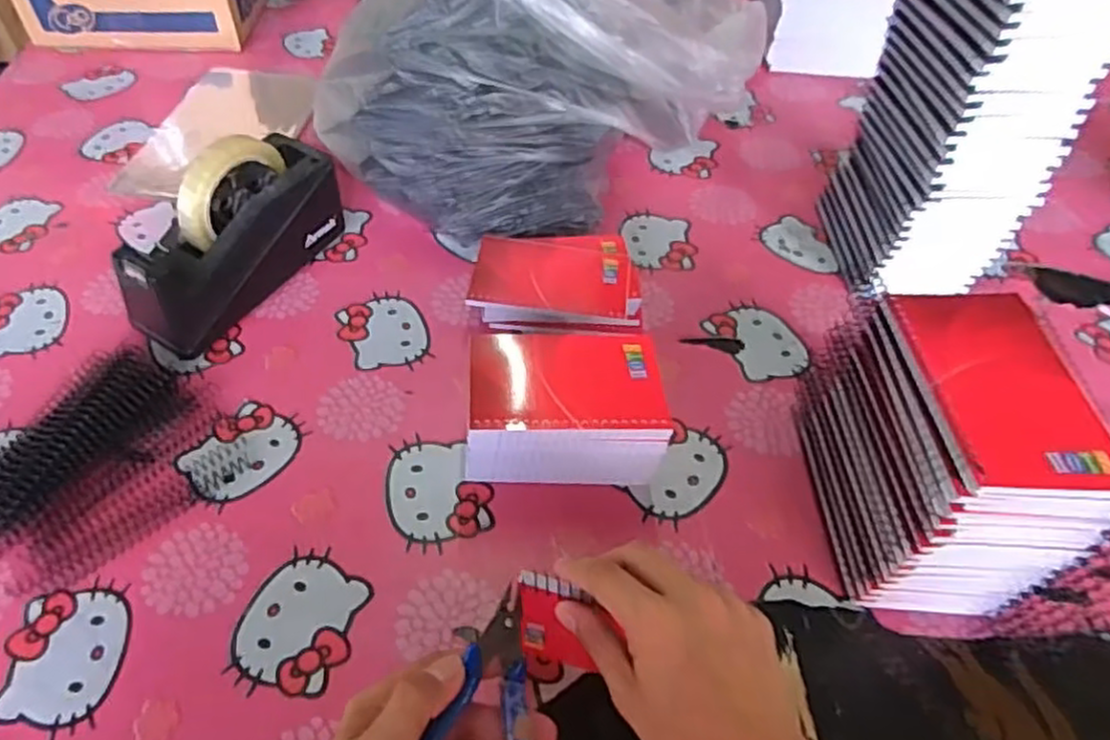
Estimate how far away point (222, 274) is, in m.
0.589
